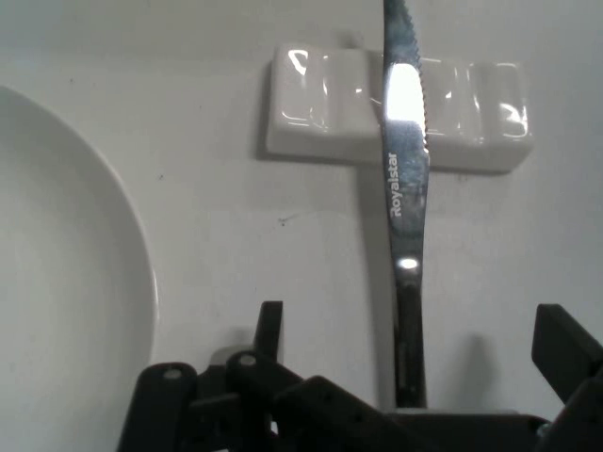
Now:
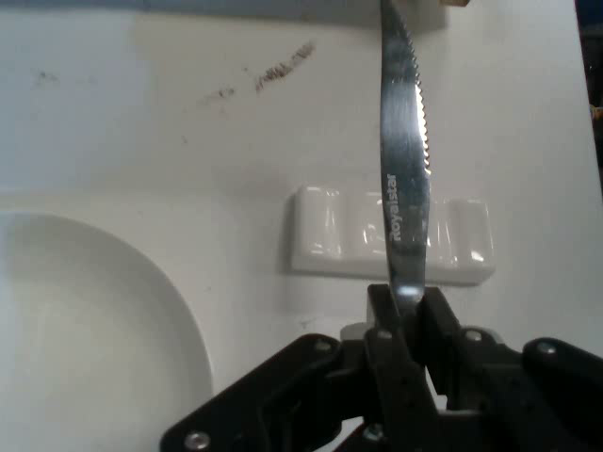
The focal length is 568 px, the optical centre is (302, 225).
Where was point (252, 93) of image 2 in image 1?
out of view
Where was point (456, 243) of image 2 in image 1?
[482, 116]
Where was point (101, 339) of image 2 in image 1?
[15, 235]
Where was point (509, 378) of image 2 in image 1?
on the gripper
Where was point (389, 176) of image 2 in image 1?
moved
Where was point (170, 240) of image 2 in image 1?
[108, 115]
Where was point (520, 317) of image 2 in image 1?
[562, 216]
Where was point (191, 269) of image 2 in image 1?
[137, 152]
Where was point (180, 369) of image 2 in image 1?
[115, 271]
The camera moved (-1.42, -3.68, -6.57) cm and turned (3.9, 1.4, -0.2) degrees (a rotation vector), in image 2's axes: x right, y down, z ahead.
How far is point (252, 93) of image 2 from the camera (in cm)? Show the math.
In image 1: out of view, so can't triangulate
Depth ≈ 32.8 cm
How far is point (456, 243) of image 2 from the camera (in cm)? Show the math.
In image 1: (482, 116)
Lens distortion: small
Without the rotation = (482, 116) rotated by (-3.9, -1.4, 0.2) degrees = (465, 157)
Disparity in y = 157 - 243 = -86 px
Pixels from centre = 157 - 225 = -68 px
Depth = (focal length × move down - pixels from centre × move ahead) / disparity = (568 × (-3.68) - (-68) × (-6.57)) / (-86) = (-2090.24 - 446.76) / (-86) = -2537 / (-86) = 29.5 cm
